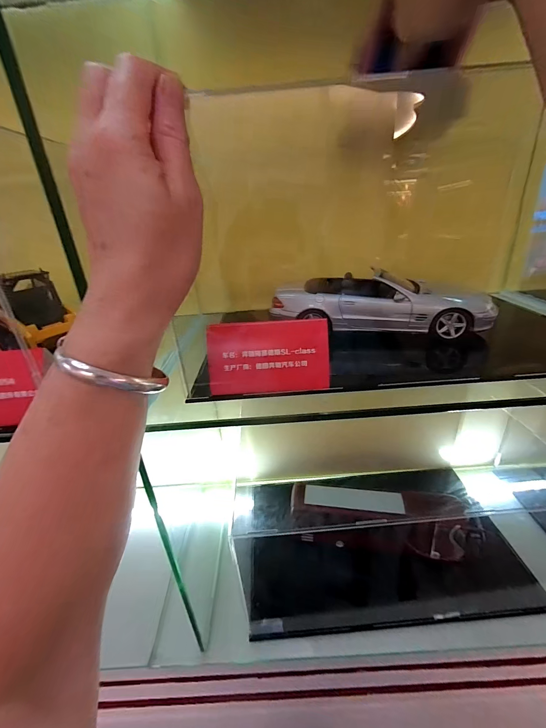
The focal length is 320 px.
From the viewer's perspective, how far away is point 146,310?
170 mm

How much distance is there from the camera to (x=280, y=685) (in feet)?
1.37

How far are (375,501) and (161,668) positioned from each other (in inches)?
13.90

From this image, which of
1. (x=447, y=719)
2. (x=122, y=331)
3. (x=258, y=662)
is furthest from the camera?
(x=447, y=719)

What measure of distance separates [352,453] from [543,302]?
428 mm

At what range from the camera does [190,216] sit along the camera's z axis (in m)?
0.17

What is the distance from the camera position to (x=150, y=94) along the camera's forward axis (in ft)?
0.54

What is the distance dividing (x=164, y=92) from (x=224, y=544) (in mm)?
590

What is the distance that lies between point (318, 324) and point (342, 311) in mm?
96

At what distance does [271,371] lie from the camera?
0.871 ft

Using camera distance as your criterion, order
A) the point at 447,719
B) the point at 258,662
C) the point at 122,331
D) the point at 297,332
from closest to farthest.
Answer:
the point at 122,331 → the point at 297,332 → the point at 258,662 → the point at 447,719

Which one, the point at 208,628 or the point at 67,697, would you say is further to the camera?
the point at 208,628

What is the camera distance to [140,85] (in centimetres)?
16.1

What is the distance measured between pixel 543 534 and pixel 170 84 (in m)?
0.70

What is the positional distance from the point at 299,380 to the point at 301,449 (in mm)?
451

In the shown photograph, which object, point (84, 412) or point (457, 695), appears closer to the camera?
point (84, 412)

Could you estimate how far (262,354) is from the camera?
0.26 m

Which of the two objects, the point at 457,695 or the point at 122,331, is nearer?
the point at 122,331

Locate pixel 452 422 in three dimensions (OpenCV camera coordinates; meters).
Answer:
(0.349, 0.114, 0.619)

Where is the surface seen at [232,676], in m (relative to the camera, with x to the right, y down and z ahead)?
(-0.052, 0.397, 0.403)

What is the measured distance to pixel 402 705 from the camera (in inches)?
20.09

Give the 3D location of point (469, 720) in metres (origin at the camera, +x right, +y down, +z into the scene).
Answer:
(0.294, 0.534, 0.476)

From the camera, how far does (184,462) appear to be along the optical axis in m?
0.61
